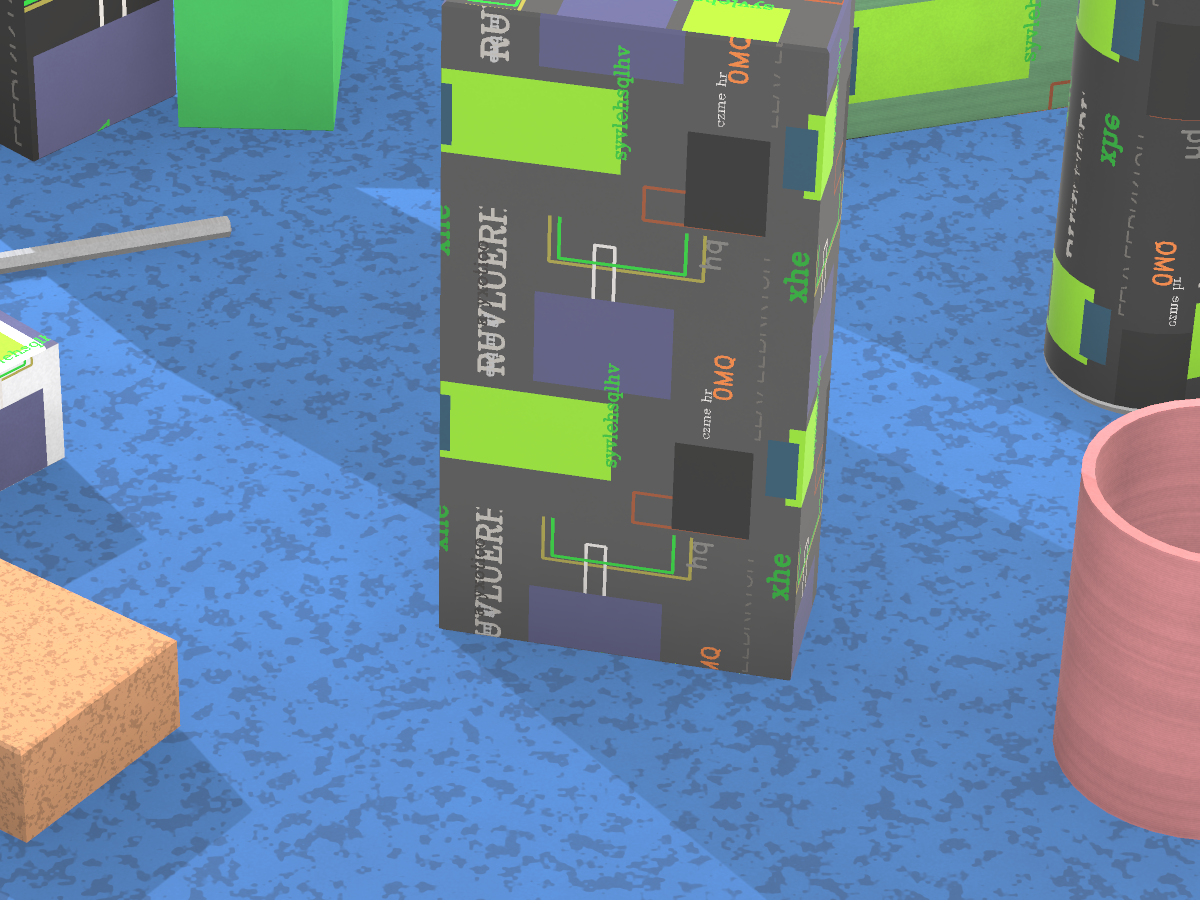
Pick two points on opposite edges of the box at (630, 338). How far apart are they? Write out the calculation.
Real size ≈ 9.1 cm
Opposite edges: (440, 338), (832, 340)
Size in pixels = √((832 - 440)² + (340 - 338)²) = 392 px
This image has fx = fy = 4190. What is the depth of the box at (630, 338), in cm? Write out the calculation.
Depth = focal length · real size / size in pixels = 4190 · 9.1 / 392 = 97.3 cm
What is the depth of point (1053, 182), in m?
1.202
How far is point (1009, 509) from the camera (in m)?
1.064
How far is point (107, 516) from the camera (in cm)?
105.1
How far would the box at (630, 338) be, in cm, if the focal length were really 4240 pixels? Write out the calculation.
Depth = focal length · real size / size in pixels = 4240 · 9.1 / 392 = 98.4 cm
